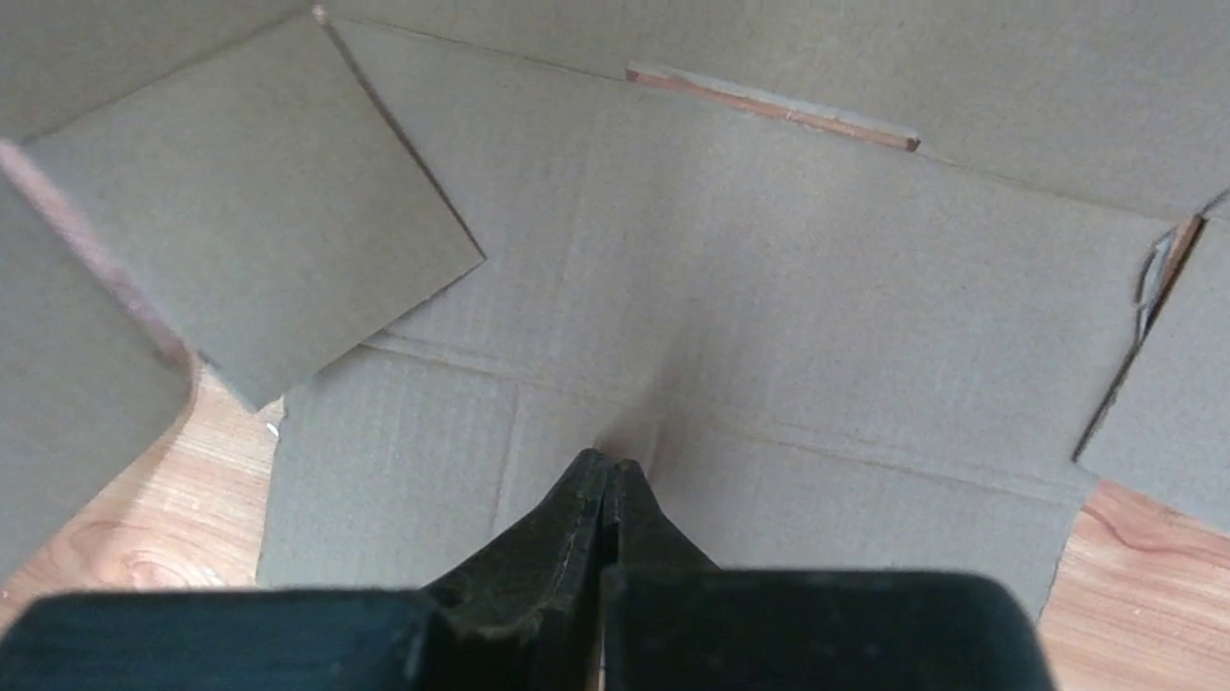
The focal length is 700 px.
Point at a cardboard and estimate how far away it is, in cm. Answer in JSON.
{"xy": [250, 186], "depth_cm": 13.8}
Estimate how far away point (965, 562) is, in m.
0.155
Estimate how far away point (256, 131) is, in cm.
13.8
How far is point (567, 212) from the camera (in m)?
0.145
